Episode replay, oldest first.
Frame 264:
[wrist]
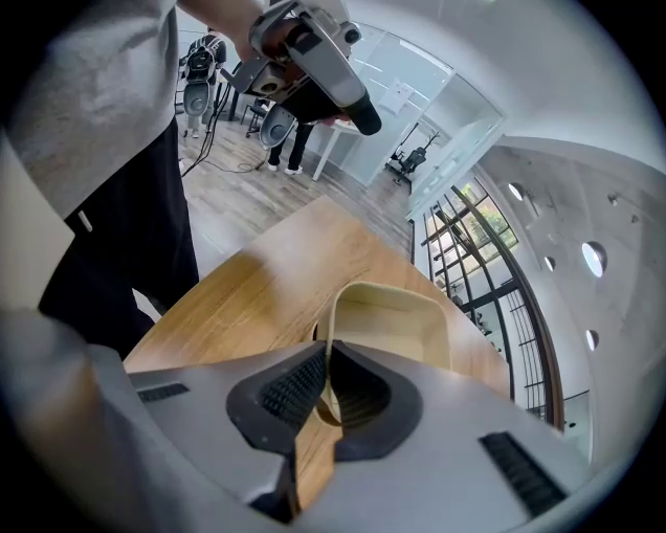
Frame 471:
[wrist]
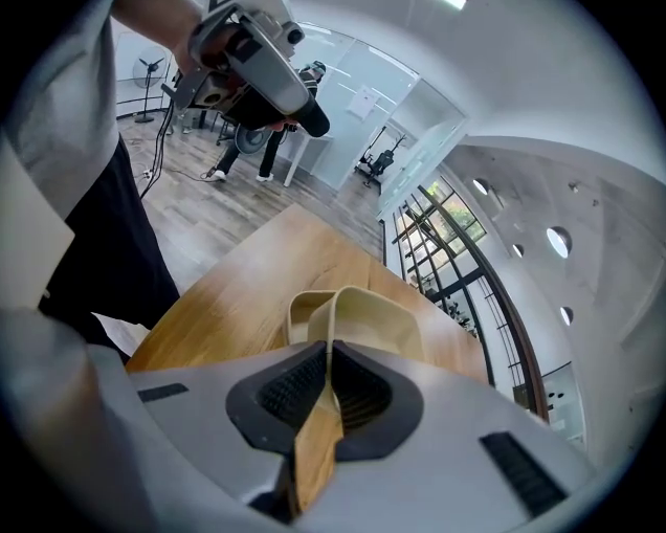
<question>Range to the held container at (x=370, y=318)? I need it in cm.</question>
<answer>17.0</answer>
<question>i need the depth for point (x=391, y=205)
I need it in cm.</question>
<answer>270.3</answer>
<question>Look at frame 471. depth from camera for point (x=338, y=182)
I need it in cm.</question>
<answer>264.1</answer>
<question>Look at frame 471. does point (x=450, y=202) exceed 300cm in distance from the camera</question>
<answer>Yes</answer>
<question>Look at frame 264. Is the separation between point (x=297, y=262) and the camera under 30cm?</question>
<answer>Yes</answer>
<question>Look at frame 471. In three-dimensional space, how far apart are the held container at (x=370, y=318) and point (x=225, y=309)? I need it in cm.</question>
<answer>18.8</answer>
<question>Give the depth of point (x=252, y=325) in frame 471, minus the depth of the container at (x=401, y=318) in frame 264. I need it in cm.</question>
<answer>2.9</answer>
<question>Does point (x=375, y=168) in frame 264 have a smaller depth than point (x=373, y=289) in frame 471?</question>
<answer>No</answer>
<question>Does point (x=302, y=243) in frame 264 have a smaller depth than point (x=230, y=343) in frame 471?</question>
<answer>No</answer>
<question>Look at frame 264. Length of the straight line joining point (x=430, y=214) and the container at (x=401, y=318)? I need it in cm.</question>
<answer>305.5</answer>
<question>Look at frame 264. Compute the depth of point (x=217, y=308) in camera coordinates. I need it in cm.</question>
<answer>15.0</answer>
